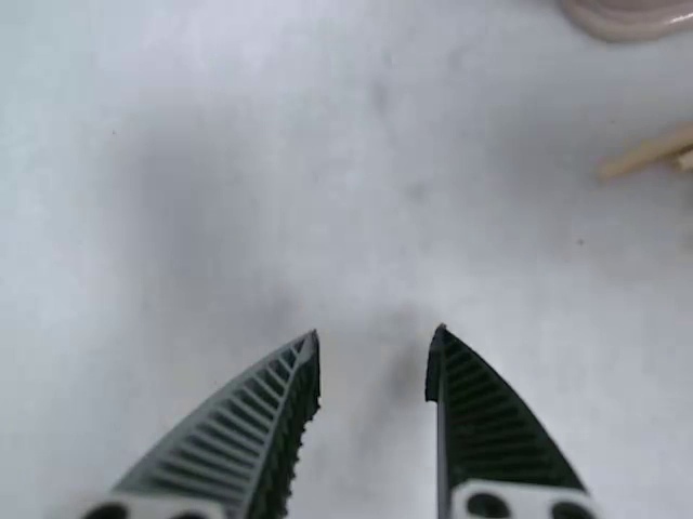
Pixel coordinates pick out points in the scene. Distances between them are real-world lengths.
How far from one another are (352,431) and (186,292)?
0.279ft

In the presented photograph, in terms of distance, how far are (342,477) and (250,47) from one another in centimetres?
16.7

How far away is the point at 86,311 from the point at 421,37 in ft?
0.577

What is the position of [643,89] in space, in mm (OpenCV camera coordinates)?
(91, -52, 150)

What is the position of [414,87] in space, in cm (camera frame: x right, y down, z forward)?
(2.4, -6.1, 17.4)

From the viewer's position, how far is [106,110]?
0.215m

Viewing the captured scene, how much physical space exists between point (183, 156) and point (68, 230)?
0.065 m

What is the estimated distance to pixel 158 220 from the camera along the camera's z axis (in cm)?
20.2

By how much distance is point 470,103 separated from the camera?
6.56 inches

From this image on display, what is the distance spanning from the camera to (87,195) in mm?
215

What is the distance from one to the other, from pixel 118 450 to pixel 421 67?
0.191 meters

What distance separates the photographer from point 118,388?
7.99 inches

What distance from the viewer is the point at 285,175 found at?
0.611 ft

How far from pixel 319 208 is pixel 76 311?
120 mm

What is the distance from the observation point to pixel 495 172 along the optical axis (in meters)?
0.162

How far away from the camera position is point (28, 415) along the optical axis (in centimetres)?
21.7

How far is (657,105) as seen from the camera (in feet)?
0.486

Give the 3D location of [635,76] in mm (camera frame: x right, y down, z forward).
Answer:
(89, -57, 151)
